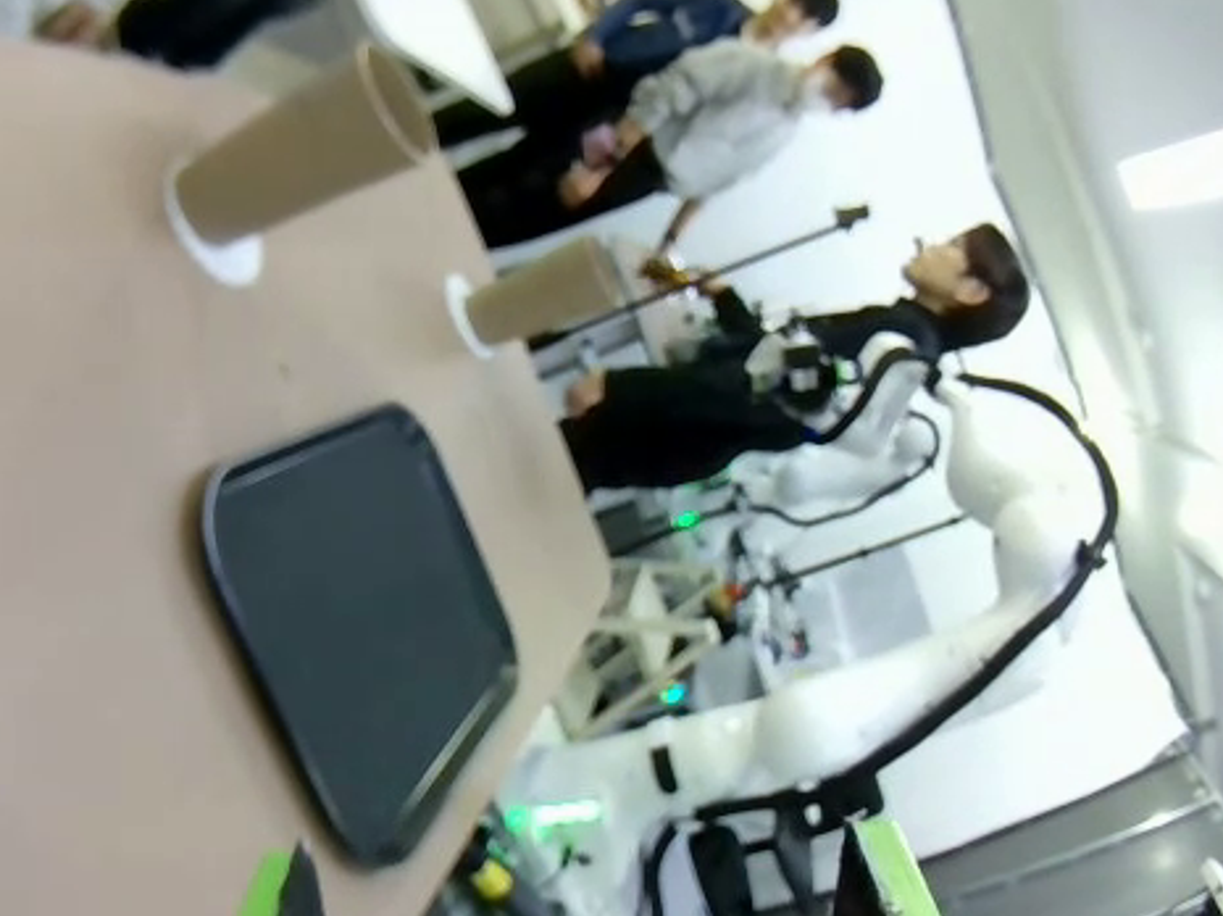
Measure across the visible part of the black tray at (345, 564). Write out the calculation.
Physical size ≈ 26.1 cm
Edges: (292, 444), (443, 797)
Apparent size = √((443 − 292)² + (797 − 444)²) = 384 px
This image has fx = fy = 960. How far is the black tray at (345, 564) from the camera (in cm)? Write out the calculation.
Distance from the camera = focal length × physical size ÷ apparent size = 960 × 26.1 ÷ 384 = 65.2 cm
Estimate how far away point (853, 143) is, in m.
2.844
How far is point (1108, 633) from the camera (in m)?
3.043
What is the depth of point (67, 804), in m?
0.373
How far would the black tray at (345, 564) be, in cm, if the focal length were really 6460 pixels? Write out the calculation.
Distance from the camera = focal length × physical size ÷ apparent size = 6460 × 26.1 ÷ 384 = 439.1 cm
